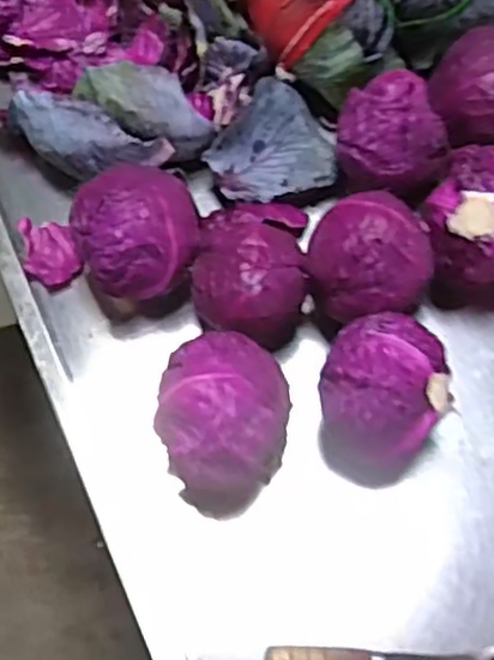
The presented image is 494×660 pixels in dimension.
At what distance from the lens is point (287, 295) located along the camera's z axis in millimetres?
685

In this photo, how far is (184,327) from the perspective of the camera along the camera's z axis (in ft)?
2.526

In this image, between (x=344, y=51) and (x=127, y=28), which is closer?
(x=344, y=51)

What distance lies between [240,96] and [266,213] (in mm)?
126

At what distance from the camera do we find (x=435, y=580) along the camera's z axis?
666 millimetres

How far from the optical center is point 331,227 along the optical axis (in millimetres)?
684

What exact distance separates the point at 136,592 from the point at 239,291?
268 millimetres

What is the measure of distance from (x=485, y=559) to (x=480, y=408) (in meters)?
0.139

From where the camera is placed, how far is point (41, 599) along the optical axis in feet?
4.465

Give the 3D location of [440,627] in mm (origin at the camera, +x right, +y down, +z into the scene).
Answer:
(164, 253, 644)

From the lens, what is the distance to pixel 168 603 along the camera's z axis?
0.634 metres

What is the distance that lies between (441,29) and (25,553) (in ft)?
3.611

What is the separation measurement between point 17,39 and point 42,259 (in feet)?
0.854

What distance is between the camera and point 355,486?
71.2 cm

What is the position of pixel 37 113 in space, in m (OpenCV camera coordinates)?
(-0.201, -0.204, 0.770)

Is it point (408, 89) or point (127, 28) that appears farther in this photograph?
point (127, 28)

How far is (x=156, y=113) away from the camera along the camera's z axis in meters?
0.761

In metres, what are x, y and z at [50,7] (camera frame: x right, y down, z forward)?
(-0.213, -0.344, 0.882)

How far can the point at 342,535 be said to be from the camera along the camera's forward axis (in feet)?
2.282

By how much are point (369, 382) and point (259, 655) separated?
0.805 feet
